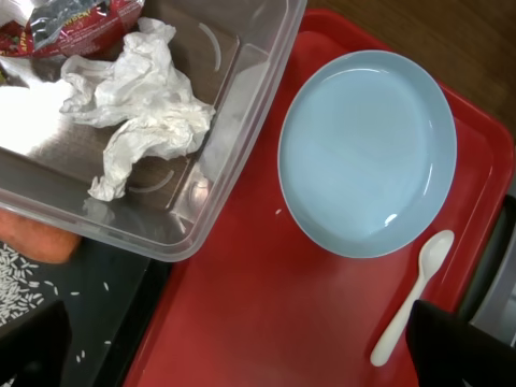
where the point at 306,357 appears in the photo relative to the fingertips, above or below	Below
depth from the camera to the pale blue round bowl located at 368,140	32.9cm
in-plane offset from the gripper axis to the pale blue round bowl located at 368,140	Right: 12.0cm, down: 2.7cm
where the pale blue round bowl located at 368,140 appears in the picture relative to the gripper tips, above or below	Above
